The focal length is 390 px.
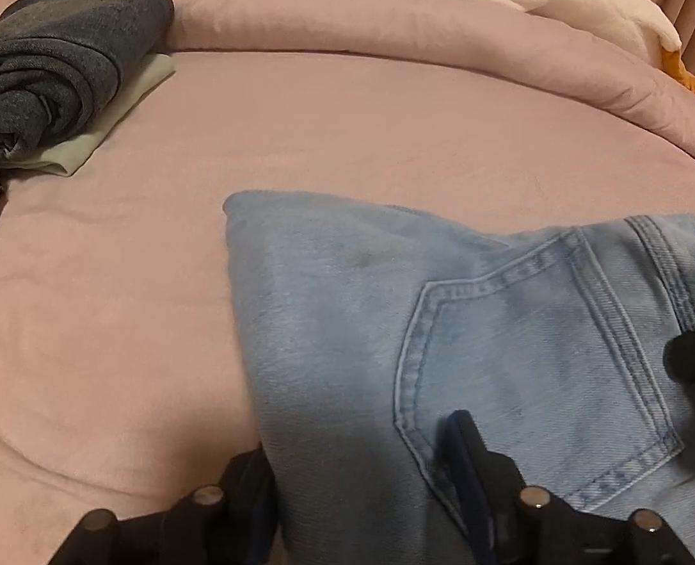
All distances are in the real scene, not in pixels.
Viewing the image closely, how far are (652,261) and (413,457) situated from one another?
0.144 metres

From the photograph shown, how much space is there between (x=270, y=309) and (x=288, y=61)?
0.988 feet

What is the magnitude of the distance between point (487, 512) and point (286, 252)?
119mm

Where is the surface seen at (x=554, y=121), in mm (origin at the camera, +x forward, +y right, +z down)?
(326, 198, -164)

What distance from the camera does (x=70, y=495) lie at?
0.104 metres

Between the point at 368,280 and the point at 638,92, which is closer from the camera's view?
the point at 368,280

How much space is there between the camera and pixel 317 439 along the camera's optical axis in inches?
4.33

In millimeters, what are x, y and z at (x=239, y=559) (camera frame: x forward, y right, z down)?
(61, -23, 53)

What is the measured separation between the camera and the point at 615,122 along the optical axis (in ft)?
1.200

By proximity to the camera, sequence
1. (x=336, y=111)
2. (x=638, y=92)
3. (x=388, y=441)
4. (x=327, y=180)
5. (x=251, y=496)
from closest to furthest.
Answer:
(x=251, y=496) < (x=388, y=441) < (x=327, y=180) < (x=336, y=111) < (x=638, y=92)

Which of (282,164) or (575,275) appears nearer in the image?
(575,275)

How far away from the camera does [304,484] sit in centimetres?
10.1

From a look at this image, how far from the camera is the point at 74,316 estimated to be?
152 millimetres

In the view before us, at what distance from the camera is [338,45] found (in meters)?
0.355

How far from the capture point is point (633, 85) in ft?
1.158

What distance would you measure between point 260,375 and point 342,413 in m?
0.030

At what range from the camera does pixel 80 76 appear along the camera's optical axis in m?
0.195
